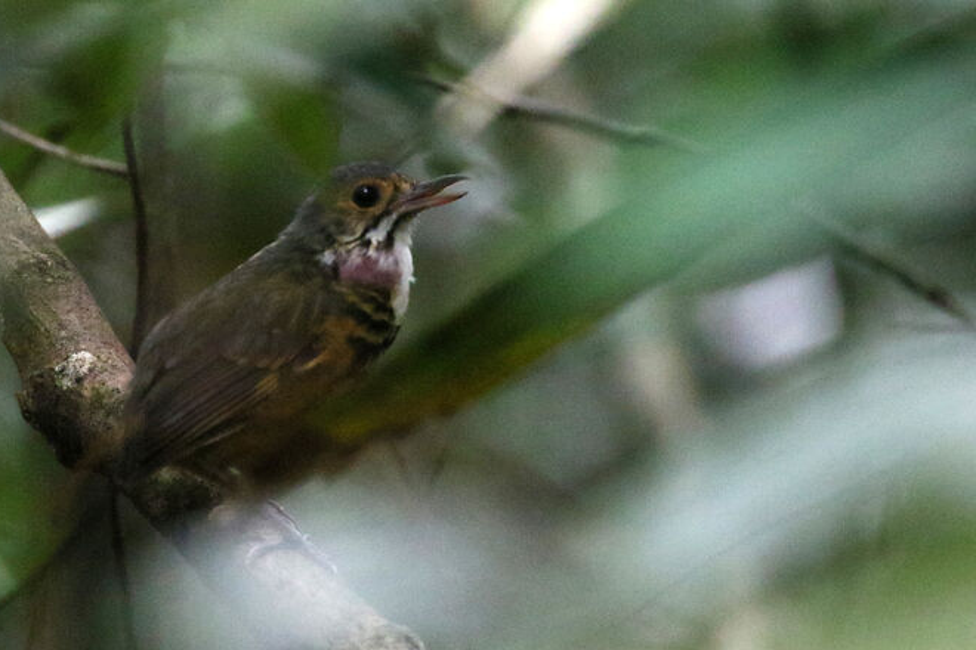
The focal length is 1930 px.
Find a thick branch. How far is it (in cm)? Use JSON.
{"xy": [86, 424], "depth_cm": 54.0}
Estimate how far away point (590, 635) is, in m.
0.313
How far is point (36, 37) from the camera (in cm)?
41.1
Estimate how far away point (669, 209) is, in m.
0.342
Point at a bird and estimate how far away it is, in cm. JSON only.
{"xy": [278, 330], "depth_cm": 63.1}
